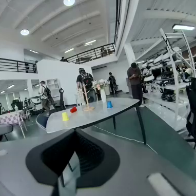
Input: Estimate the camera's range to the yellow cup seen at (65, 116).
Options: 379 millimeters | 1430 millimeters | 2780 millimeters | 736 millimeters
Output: 736 millimeters
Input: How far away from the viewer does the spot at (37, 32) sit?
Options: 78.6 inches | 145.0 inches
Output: 145.0 inches
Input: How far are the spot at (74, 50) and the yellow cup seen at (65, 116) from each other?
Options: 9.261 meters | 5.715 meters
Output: 9.261 meters
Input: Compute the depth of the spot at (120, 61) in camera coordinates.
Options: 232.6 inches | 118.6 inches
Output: 232.6 inches
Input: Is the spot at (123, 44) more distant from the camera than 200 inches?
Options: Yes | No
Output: No
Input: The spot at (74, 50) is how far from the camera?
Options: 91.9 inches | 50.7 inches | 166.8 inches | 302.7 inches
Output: 302.7 inches
